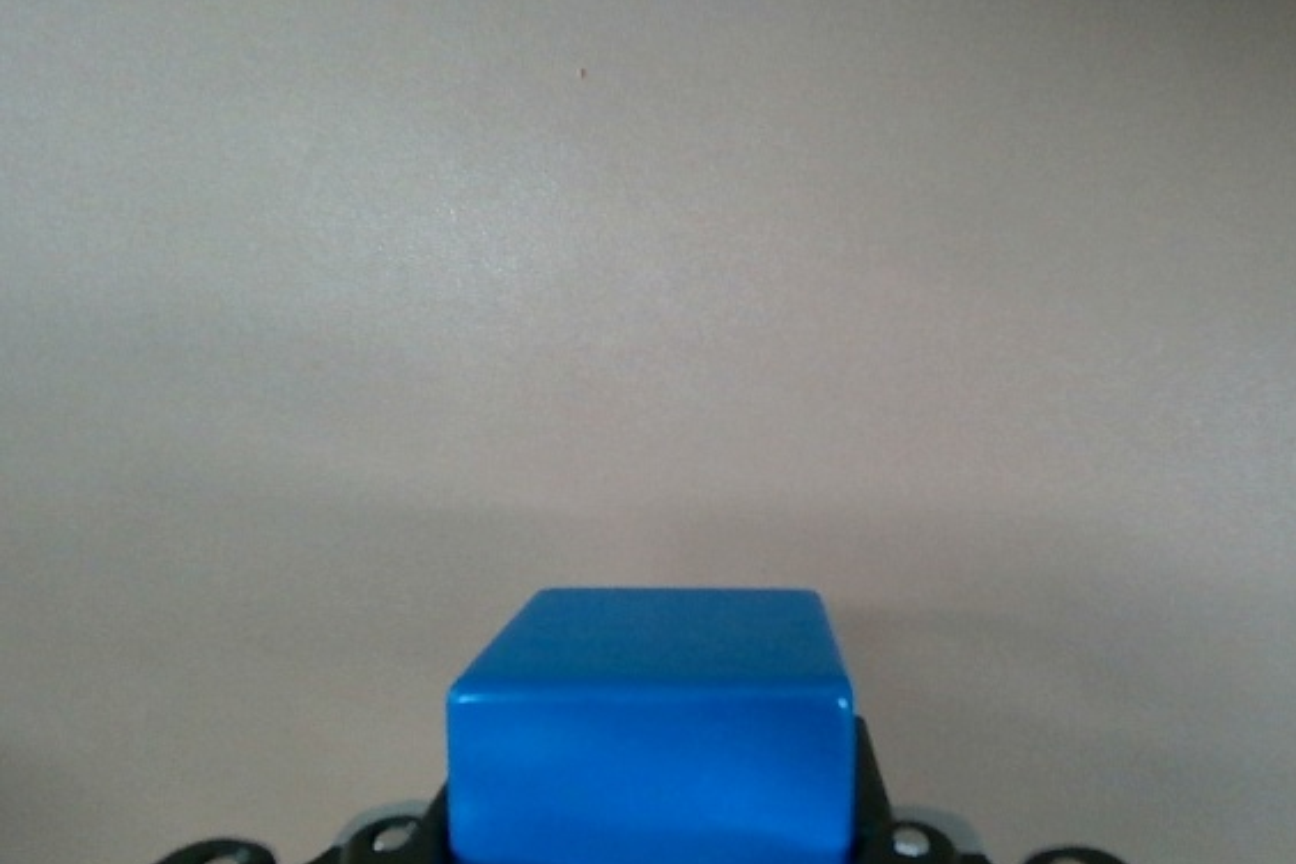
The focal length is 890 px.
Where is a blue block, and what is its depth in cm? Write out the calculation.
Location: (656, 741)
Endpoints: (449, 789), (853, 789)
Apparent size = 853 - 449 = 404 px
True size ≈ 4.9 cm
Distance from the camera = focal length · true size / apparent size = 890 · 4.9 / 404 = 10.8 cm
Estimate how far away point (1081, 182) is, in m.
0.239
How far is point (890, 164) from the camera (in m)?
0.242
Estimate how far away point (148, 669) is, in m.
0.261
